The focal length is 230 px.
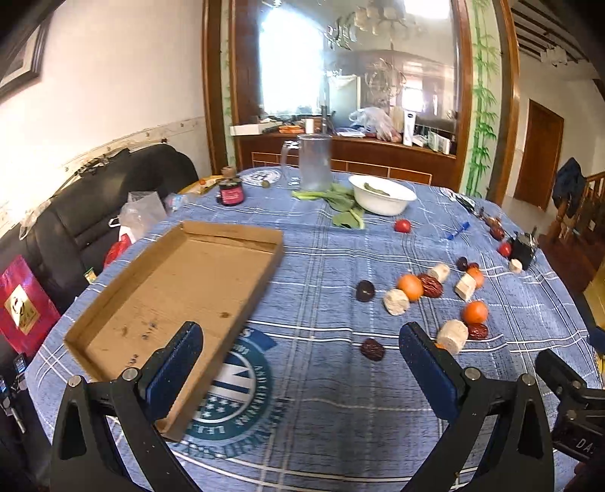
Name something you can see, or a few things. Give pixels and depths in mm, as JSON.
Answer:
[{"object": "empty shallow cardboard tray", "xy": [180, 296], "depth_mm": 281}, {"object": "date", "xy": [373, 349], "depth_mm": 210}, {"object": "dark sofa", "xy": [112, 197], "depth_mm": 839}]

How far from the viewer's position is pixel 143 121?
3.420ft

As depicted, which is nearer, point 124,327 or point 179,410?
point 179,410

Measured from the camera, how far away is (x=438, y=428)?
0.14 metres

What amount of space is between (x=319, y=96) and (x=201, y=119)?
3.143 ft

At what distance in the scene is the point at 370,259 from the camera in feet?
1.13

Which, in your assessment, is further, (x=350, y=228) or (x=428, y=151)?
(x=428, y=151)

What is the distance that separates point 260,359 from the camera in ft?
0.71

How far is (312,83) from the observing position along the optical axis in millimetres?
1056

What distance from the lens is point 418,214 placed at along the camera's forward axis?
477 mm

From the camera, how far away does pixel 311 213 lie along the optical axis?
1.524 ft

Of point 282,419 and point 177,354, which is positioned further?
point 282,419

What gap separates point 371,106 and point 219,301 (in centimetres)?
116.5

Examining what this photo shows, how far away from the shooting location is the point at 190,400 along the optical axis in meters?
0.15

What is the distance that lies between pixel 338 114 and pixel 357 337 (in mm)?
1210

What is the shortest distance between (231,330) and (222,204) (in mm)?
388

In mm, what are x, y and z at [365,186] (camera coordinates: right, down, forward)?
(148, -160, 509)

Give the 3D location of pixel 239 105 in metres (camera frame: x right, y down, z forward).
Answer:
(-0.372, -0.892, 1.141)
